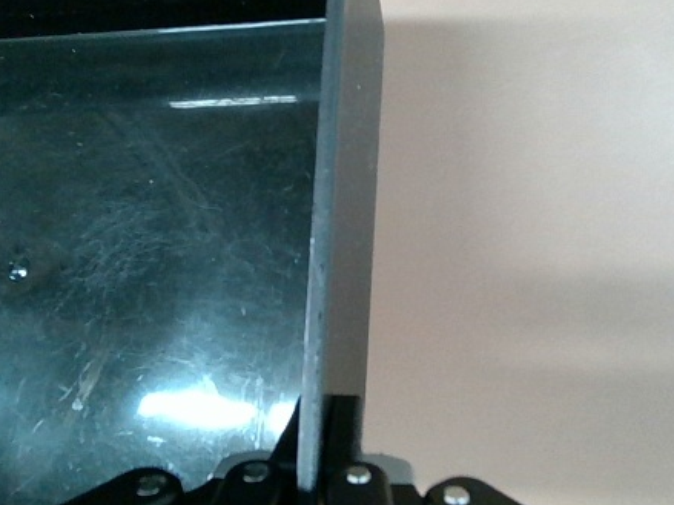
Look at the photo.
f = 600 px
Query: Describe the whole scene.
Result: A dark, glossy, scratched surface with a raised grey edge fills the left side, and bright light reflects off it. The right side is a plain, pale beige surface with soft shadows. Black gripper parts with metal screws reach in from the bottom edge.
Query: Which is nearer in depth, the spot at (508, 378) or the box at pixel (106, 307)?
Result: The box at pixel (106, 307)
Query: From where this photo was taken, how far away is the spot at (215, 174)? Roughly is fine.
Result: 25cm
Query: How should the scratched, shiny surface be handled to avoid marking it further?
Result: Gently, without scraping it.
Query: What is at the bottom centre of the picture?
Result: It is a black gripper with silver screws, most likely the robot's own.
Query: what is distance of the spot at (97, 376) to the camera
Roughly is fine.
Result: 25cm
